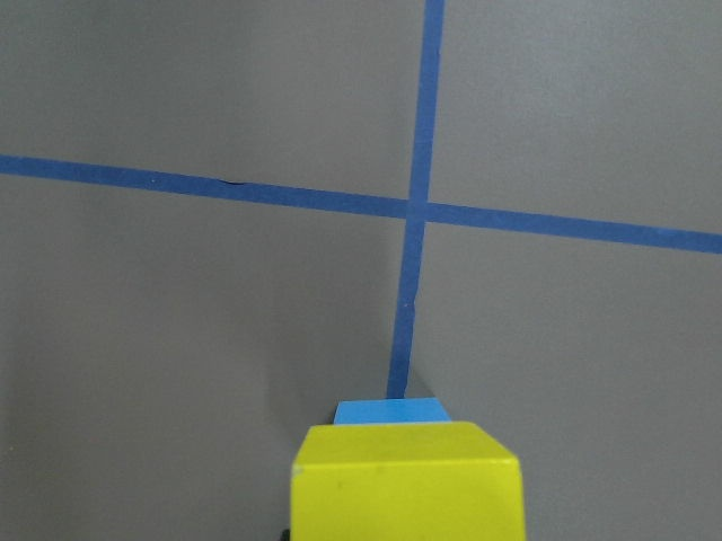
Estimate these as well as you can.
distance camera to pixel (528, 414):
26.2 cm.
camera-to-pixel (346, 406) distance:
25.2 cm.
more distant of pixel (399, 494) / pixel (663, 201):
Pixel (663, 201).
